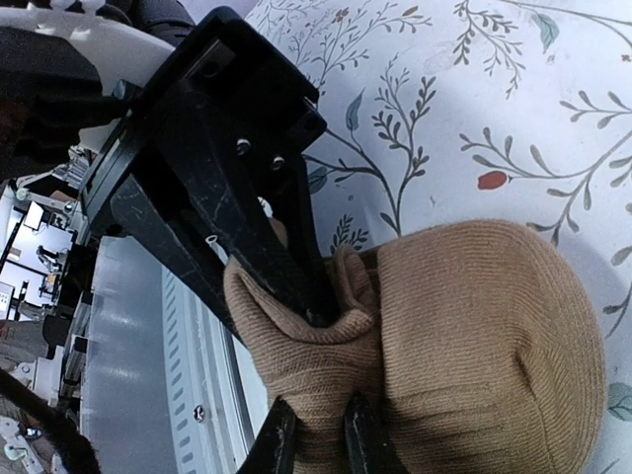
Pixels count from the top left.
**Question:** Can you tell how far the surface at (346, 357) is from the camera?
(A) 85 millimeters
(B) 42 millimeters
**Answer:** A

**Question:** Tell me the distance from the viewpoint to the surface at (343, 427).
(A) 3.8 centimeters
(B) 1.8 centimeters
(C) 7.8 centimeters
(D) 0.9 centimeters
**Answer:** C

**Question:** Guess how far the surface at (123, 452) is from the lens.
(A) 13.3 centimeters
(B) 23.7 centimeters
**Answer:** B

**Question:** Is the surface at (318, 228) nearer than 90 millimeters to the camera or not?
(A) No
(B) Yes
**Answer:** A

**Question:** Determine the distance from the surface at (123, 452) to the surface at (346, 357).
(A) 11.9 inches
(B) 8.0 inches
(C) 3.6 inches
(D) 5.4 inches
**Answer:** A

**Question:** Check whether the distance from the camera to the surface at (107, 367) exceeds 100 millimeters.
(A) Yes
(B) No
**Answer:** A

